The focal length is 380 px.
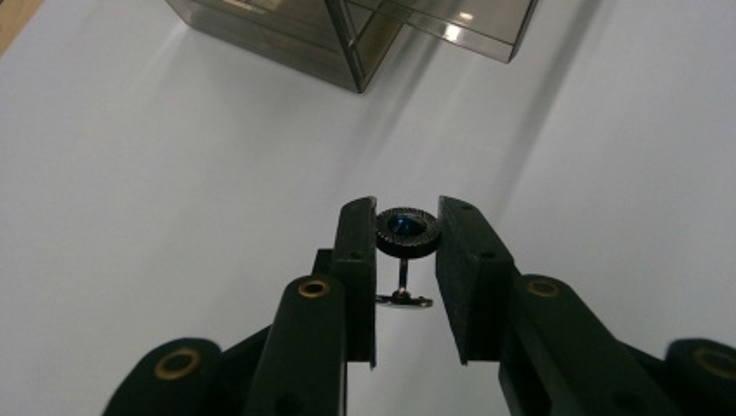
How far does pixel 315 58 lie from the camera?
0.19m

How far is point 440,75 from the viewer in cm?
20.6

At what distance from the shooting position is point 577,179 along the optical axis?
179 mm

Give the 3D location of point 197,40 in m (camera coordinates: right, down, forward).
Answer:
(-0.111, -0.109, 0.243)

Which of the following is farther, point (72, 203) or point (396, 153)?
point (72, 203)

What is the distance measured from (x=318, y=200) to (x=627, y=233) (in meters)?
0.15

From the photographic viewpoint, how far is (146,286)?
0.21 meters

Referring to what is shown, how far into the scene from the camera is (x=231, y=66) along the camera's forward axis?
0.23m

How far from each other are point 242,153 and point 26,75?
18.6 centimetres

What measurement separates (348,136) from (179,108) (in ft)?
0.37

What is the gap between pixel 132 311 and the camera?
0.20 m

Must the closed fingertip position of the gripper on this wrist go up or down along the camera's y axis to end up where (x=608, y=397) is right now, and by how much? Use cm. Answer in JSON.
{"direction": "down", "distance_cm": 1.6}

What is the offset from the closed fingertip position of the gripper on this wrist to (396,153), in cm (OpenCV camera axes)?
(0.5, -3.6, 8.6)

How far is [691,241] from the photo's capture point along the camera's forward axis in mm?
164

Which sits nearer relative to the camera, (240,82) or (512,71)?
(512,71)

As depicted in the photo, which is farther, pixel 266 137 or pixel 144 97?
pixel 144 97

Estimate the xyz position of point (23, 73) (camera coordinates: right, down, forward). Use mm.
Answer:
(-244, -95, 265)

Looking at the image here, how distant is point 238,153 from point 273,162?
23mm

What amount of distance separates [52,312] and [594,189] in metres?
0.30

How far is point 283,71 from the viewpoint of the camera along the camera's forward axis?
0.23m

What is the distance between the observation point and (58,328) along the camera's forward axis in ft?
0.69

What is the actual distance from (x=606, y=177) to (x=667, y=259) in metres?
0.04

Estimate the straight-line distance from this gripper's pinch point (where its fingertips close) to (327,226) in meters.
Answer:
0.09

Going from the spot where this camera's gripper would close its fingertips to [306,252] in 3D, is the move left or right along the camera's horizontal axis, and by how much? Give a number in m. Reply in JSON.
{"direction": "left", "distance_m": 0.042}

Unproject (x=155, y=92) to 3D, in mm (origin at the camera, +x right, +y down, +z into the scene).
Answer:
(-136, -74, 240)
